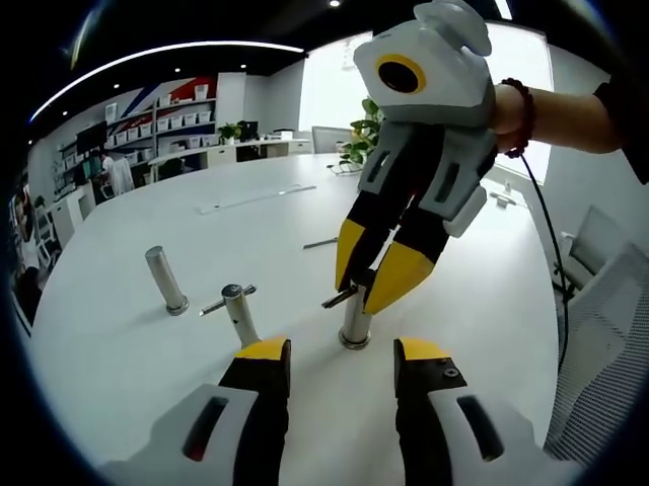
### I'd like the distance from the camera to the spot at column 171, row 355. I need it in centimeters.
approximately 12 cm

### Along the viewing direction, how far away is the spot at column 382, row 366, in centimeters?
approximately 14 cm

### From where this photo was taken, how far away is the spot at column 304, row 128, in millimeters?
approximately 3814 mm

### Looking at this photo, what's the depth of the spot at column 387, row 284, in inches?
approximately 5 in

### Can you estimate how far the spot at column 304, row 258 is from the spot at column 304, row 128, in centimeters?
approximately 433 cm

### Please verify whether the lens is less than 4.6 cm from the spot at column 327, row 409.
no

